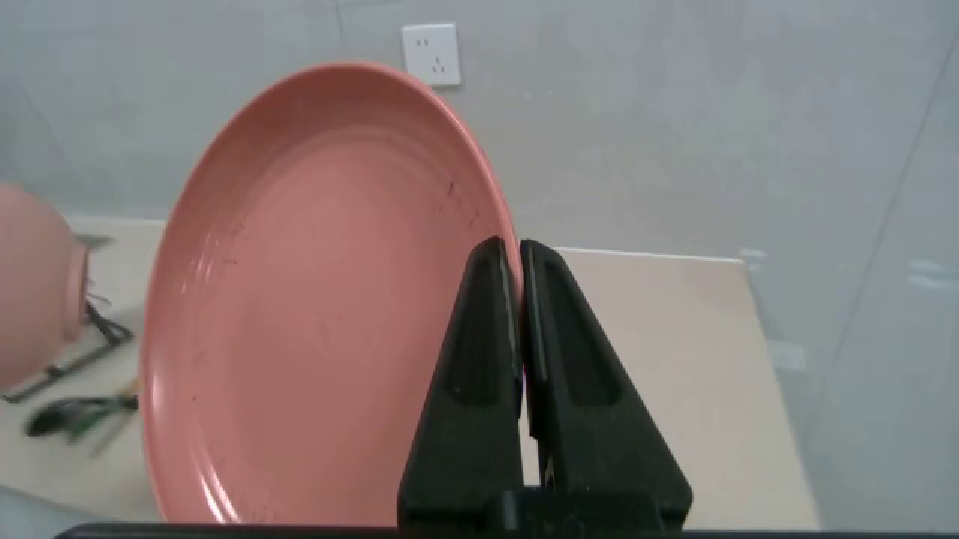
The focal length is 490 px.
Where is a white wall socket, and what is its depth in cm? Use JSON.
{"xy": [430, 51], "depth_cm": 71.9}
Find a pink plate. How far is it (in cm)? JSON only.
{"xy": [337, 208], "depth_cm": 17.2}
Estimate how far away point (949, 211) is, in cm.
63.6
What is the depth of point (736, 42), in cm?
60.9
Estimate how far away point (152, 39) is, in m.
0.843
